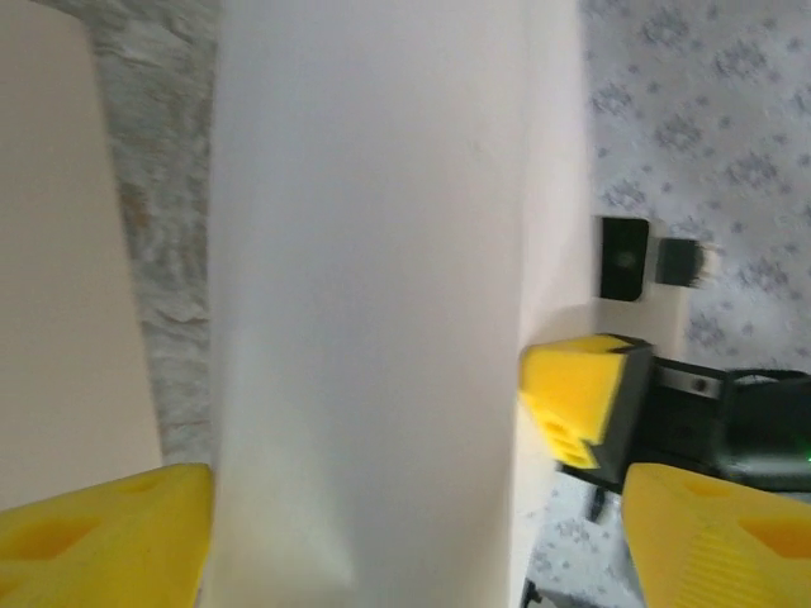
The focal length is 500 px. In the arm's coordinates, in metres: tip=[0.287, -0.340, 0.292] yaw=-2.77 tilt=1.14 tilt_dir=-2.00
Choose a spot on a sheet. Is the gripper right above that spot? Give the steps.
Sheet: pixel (368, 291)
Spot straight below the gripper: left of the picture
Offset right in the picture ≈ -0.008 m, ignoring height (the point only appears right of the landing spot because of the viewpoint)
Offset up in the picture ≈ 0.038 m
Picture right, in the arm's axes = (cos(yaw), sin(yaw)) = (cos(-2.77), sin(-2.77)) = (-0.932, -0.363)
Picture up, in the arm's axes = (-sin(yaw), cos(yaw)) = (0.363, -0.932)
Move = offset right × picture right + offset up × picture up = -0.008 × (-0.932, -0.363) + 0.038 × (0.363, -0.932) = (0.021, -0.033) m
Target = tip + move = (0.287, -0.340) + (0.021, -0.033) = (0.308, -0.373) m
Distance to move = √(0.021² + (-0.033)²) = 0.039 m
Lined up (within 0.02 m)? 0.039 ≥ 0.02, so no
